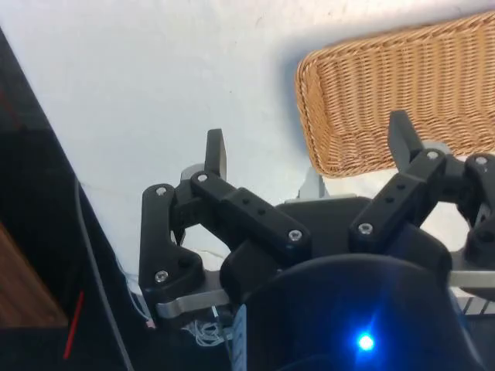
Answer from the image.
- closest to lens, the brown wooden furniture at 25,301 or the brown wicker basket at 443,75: brown wicker basket
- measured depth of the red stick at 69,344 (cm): 116
